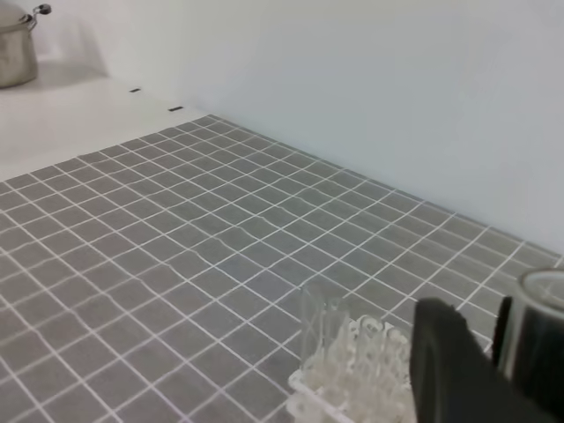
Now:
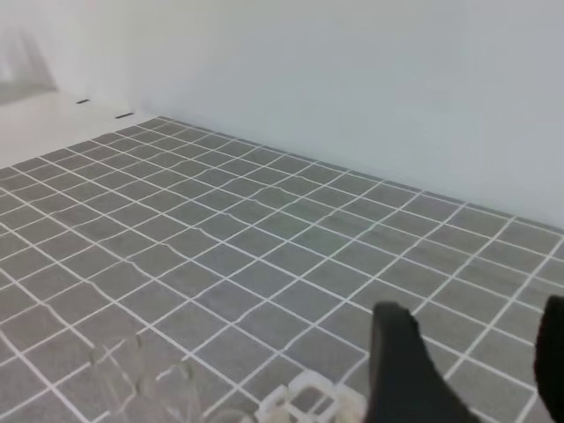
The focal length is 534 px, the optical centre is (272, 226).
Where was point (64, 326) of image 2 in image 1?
[155, 295]
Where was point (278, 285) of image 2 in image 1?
[304, 276]
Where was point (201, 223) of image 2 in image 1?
[241, 223]
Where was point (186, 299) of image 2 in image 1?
[238, 283]
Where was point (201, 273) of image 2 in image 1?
[247, 263]
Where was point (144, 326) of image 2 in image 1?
[212, 300]
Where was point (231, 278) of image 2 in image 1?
[269, 269]
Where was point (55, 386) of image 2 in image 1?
[157, 333]
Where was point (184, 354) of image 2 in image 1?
[242, 321]
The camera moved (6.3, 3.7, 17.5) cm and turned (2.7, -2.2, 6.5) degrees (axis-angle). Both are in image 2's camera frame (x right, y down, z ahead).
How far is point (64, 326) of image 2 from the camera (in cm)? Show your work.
Match in image 1: (155, 295)
Lens distortion: small
Corrected for the turn = (155, 295) rotated by (-2.7, 2.2, -6.5) degrees = (185, 332)
Disparity in x = 185 − 64 = 121 px
Pixels from centre = 185 − 272 = -87 px
Depth = (focal length × move right − pixels from centre × move ahead) ÷ disparity = (534 × 6.3 − (-87) × 17.5) ÷ 121 = (3364.2 − (-1522.5)) ÷ 121 = 4886.7 ÷ 121 = 40.4 cm
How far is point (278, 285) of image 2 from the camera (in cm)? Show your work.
Match in image 1: (304, 276)
Lens distortion: small
Corrected for the turn = (304, 276) rotated by (-2.7, 2.2, -6.5) degrees = (332, 297)
Disparity in x = 332 − 278 = 54 px
Pixels from centre = 332 − 272 = 60 px
Depth = (focal length × move right − pixels from centre × move ahead) ÷ disparity = (534 × 6.3 − 60 × 17.5) ÷ 54 = (3364.2 − 1050) ÷ 54 = 2314.2 ÷ 54 = 42.9 cm
